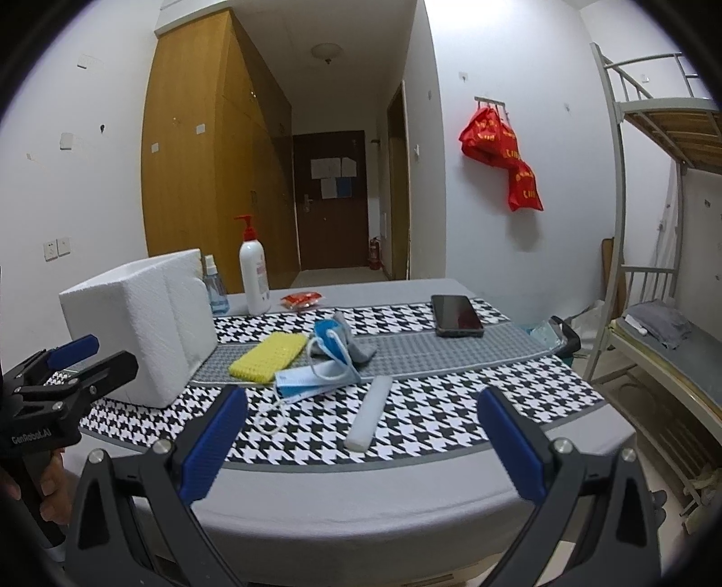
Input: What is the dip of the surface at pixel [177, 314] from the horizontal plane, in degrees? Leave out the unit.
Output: 89
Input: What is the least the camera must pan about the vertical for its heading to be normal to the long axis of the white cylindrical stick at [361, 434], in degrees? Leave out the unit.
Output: 72
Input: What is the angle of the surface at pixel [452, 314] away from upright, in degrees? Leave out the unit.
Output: 89
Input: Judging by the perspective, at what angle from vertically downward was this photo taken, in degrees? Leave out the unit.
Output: 72
